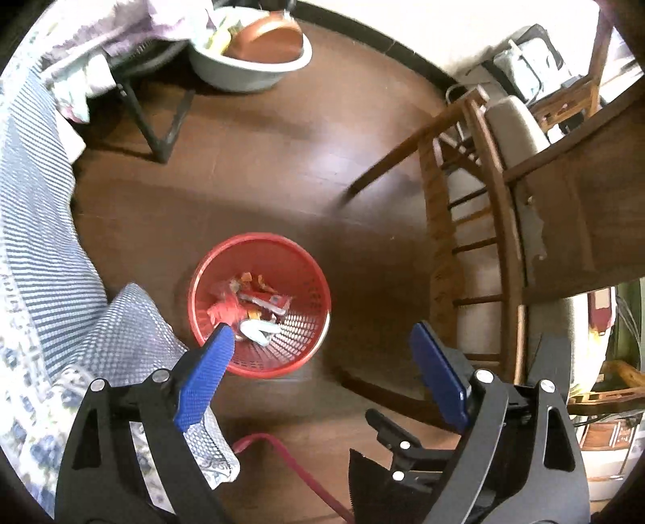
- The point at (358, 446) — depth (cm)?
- 52.3 centimetres
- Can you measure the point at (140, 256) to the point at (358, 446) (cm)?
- 70.5 centimetres
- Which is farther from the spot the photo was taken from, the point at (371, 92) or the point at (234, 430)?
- the point at (371, 92)
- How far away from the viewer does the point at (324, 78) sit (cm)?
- 74.6 centimetres
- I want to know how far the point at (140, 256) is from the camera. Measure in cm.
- 41.7 centimetres
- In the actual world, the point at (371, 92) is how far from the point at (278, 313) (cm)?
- 91.9 centimetres
